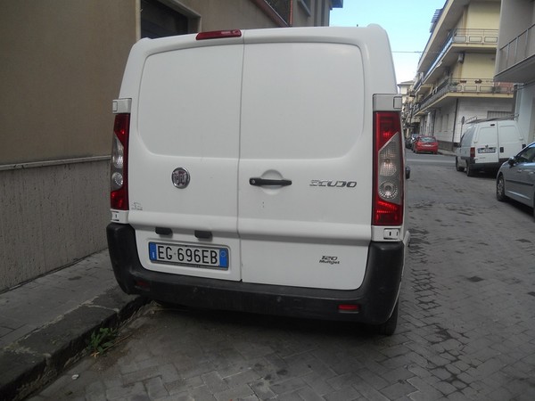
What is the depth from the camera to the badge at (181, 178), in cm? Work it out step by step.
Edge pixels: (180, 167), (180, 189)
Actual size across the line of sight ≈ 12.7 cm
Apparent size = 189 − 167 = 22 px
Focal length ≈ 420 px
Distance from the camera = focal length × actual size / apparent size = 420 × 12.7 / 22 = 242.5 cm
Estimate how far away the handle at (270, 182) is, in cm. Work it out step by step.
Edge pixels: (248, 182), (291, 182)
Actual size across the line of sight ≈ 23.3 cm
Apparent size = 291 − 248 = 43 px
Distance from the camera = focal length × actual size / apparent size = 420 × 23.3 / 43 = 227.6 cm
